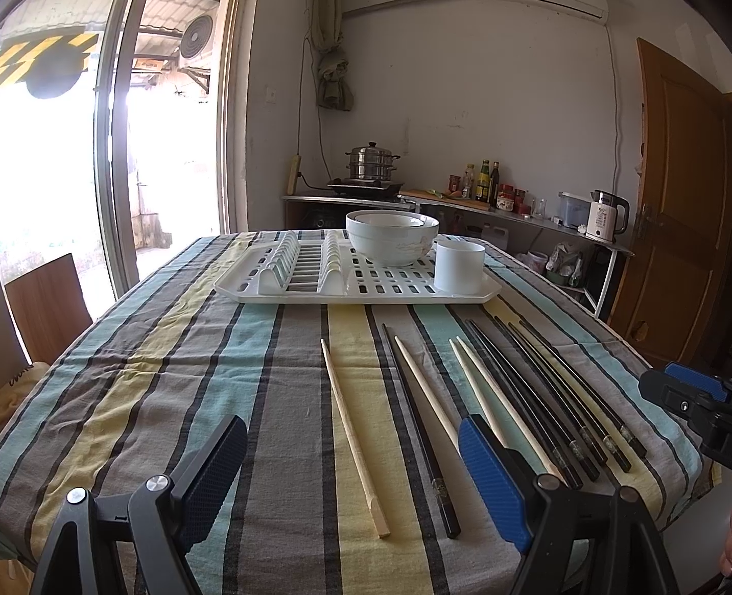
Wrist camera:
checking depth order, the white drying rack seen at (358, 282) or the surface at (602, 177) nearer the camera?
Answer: white drying rack seen at (358, 282)
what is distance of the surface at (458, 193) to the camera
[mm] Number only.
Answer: 1551
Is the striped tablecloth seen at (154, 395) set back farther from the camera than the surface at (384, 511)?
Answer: yes
